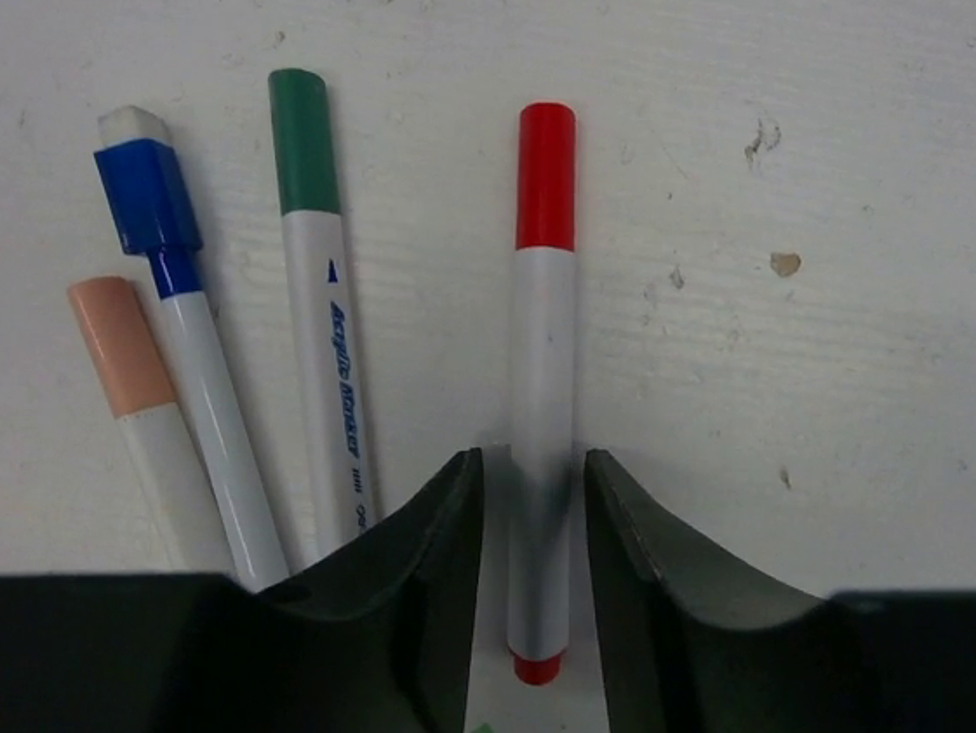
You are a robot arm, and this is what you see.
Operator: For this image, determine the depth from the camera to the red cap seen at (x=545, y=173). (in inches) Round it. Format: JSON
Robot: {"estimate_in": 6}
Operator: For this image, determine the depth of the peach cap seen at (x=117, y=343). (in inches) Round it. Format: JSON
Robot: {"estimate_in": 6}
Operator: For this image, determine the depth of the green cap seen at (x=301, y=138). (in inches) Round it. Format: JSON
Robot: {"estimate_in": 6}
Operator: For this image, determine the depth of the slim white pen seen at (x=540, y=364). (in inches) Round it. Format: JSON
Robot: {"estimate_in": 6}
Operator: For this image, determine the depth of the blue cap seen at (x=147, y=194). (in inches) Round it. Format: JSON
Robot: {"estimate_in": 6}
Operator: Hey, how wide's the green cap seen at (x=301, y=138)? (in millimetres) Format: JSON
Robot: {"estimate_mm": 12}
